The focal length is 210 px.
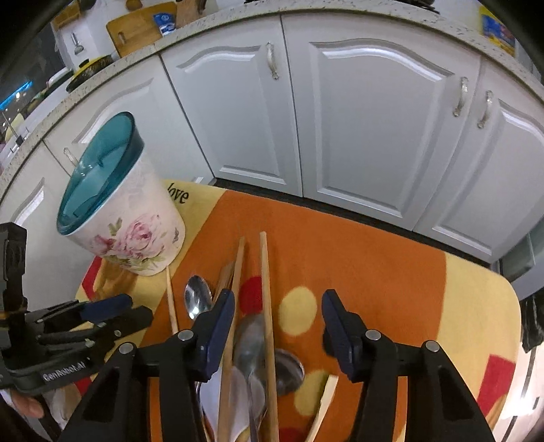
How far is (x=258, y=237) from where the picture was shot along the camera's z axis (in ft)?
0.68

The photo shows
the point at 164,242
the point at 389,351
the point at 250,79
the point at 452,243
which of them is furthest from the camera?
the point at 452,243

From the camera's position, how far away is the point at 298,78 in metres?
0.40

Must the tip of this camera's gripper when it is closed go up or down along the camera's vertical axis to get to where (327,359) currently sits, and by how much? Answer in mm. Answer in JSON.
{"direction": "down", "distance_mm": 55}

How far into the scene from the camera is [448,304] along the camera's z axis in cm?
13.7

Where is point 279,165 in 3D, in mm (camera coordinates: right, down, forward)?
(22, -271, 716)

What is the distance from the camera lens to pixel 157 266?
0.651ft

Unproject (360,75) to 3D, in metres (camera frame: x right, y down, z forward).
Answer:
(0.192, -0.364, 0.324)

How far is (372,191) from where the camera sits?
2.020 feet

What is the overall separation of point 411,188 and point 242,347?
61.8 centimetres

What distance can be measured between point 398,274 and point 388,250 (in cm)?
2.6

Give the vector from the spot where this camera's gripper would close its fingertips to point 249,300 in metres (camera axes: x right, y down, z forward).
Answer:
(-0.022, 0.015, 0.048)

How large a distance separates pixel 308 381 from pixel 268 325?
0.187 feet

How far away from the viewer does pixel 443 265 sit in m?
0.16

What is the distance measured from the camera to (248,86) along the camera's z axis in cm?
46.9

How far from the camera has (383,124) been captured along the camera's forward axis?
0.40 meters

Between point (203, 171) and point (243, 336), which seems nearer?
point (243, 336)

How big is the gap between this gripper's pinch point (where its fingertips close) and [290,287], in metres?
0.05

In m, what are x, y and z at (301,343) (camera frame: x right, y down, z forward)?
(0.022, 0.081, 0.152)

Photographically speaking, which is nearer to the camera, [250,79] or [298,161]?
[250,79]

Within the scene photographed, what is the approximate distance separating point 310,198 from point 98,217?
75.1 cm

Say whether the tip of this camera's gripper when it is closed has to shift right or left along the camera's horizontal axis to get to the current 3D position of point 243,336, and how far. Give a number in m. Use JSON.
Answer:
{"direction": "left", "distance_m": 0.025}

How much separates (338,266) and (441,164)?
0.49 meters

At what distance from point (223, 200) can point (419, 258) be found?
0.732 ft

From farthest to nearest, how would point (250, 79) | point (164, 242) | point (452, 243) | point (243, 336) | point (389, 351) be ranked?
point (452, 243) > point (250, 79) > point (164, 242) > point (243, 336) > point (389, 351)

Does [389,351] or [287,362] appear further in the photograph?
[287,362]

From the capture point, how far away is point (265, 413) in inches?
4.81
